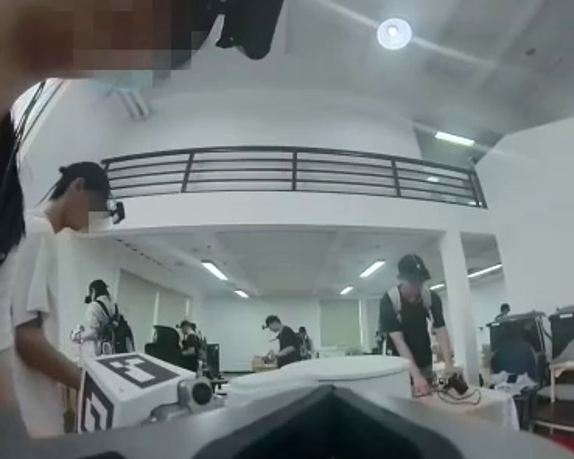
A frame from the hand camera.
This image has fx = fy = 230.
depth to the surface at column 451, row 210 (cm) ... 285
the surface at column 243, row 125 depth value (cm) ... 374
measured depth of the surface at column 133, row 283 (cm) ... 449
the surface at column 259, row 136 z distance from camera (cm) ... 363
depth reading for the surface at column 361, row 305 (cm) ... 528
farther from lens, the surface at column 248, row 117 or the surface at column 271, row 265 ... surface at column 271, row 265
